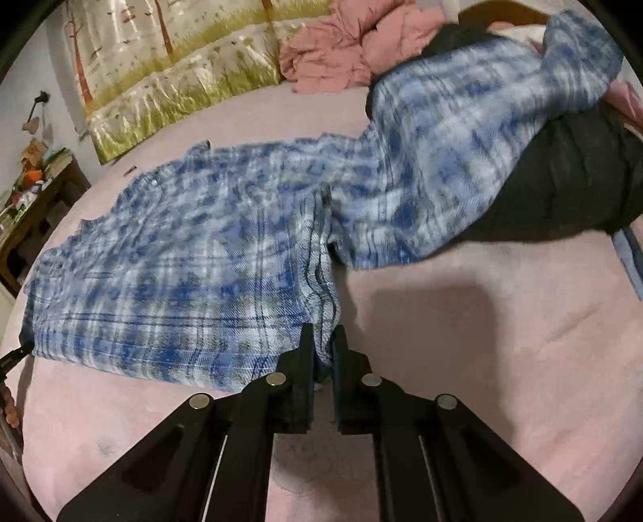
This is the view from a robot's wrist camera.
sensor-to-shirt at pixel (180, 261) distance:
20 cm
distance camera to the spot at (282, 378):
8 cm
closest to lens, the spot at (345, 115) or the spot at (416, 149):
the spot at (416, 149)
